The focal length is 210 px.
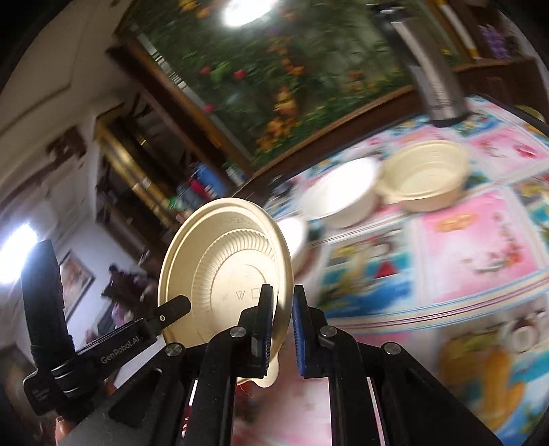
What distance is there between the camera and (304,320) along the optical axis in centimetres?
8.5

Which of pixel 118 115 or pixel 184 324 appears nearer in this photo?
pixel 184 324

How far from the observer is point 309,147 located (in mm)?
1267

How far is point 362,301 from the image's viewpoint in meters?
0.210

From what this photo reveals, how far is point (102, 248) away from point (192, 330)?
5291mm

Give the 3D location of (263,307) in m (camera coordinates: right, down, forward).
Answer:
(-0.008, 0.033, 0.094)

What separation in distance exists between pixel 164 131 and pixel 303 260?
4078 mm

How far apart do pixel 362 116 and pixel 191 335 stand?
127.0 cm

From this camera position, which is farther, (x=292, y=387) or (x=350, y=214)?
(x=350, y=214)

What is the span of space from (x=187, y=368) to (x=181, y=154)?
2.637 meters

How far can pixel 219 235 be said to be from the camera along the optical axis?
0.650 feet

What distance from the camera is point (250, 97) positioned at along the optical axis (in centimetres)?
120.4

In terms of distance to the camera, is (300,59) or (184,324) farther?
(300,59)

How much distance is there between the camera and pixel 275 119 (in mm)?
1266

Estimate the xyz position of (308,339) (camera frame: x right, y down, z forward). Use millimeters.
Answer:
(11, 40, 74)

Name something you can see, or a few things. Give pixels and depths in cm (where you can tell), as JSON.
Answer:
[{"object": "smaller white bowl", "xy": [295, 237]}, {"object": "beige bowl", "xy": [425, 175], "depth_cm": 26.6}]

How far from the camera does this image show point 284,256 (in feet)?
0.397

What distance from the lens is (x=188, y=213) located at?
1.970 metres
